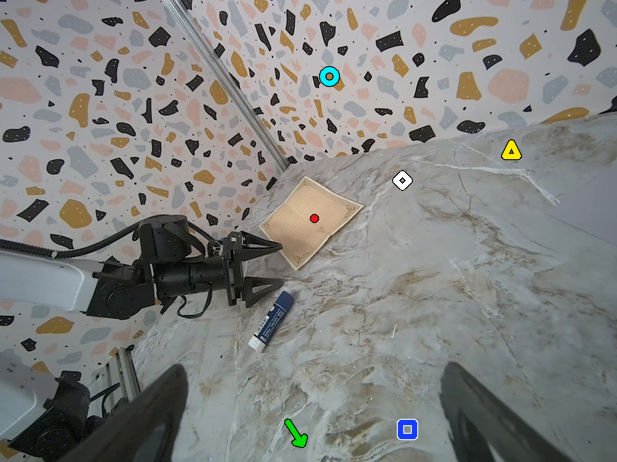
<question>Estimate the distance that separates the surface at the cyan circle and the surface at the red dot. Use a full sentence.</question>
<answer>The Euclidean distance from the surface at the cyan circle to the surface at the red dot measures 32.7 cm.</answer>
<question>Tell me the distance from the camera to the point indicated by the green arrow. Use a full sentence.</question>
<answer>The range from the camera to the point indicated by the green arrow is 29.8 cm.</answer>
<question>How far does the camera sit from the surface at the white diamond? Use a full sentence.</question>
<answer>The surface at the white diamond appears at a camera distance of 51.8 cm.</answer>
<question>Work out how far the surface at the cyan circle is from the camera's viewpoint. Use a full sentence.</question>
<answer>The distance between the lens and the surface at the cyan circle is 62.6 cm.</answer>
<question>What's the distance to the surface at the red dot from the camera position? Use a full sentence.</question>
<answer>The surface at the red dot lies at roughly 60.7 cm from the camera.</answer>
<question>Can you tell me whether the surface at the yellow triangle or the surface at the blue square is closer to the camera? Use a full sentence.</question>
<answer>In the comparison between the surface at the yellow triangle and the surface at the blue square, the closer to the camera is the surface at the blue square.</answer>
